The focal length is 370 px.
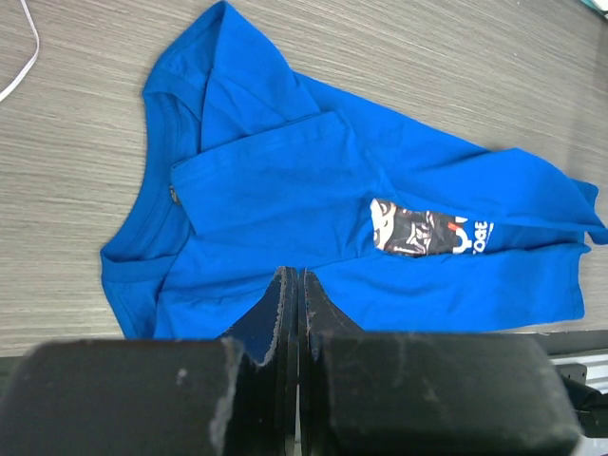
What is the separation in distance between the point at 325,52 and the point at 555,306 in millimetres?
490

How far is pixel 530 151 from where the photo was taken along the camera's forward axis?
19.86 inches

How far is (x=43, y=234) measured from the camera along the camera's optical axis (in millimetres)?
273

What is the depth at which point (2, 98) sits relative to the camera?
0.832 feet

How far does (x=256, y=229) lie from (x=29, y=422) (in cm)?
30.5

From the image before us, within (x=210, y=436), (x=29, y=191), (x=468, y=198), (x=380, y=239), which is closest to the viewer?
(x=210, y=436)

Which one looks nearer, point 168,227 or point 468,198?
point 168,227

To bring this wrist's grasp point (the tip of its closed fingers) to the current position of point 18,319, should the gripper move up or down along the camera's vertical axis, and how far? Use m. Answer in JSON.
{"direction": "down", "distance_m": 0.048}

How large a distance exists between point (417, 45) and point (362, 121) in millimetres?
119

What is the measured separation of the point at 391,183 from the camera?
393mm

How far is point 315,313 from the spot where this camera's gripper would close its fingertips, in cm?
5.8

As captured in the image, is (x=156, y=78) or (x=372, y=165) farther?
(x=372, y=165)

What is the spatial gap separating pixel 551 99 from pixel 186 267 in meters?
0.531

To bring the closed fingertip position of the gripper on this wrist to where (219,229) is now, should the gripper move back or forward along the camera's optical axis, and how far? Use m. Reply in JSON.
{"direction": "forward", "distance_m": 0.168}

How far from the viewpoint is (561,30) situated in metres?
0.510

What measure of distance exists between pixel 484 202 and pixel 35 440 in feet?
1.614

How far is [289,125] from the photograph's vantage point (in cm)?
33.1

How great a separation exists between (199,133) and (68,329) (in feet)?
0.605

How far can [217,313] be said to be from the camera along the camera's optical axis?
31.1 cm

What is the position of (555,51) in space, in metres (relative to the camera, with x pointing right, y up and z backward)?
(0.345, 0.246, -0.508)

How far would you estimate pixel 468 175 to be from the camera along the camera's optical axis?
44.1 centimetres

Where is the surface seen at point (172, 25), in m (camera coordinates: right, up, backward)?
(-0.107, 0.165, -0.298)

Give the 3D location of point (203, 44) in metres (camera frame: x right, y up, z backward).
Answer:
(-0.081, 0.149, -0.298)

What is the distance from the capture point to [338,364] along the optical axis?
0.033 m

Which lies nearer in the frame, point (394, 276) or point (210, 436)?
point (210, 436)

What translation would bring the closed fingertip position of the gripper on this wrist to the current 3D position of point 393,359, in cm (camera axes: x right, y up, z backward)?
(1.1, 0.7, 11.7)

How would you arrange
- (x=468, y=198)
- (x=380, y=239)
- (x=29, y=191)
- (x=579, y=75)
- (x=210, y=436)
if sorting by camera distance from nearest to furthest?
(x=210, y=436) < (x=29, y=191) < (x=380, y=239) < (x=468, y=198) < (x=579, y=75)
